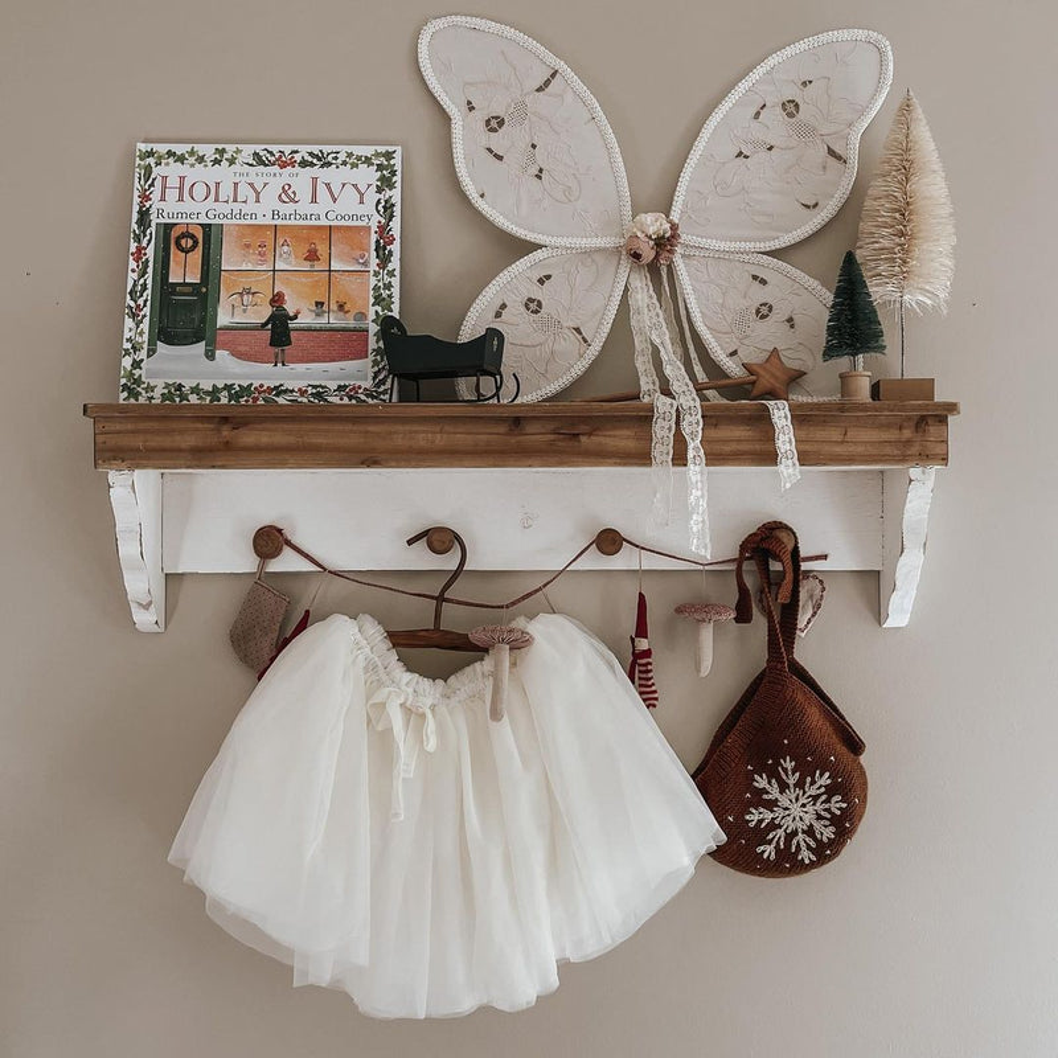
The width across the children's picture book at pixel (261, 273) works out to one foot.
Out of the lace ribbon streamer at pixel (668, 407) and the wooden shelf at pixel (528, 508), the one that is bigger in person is the wooden shelf.
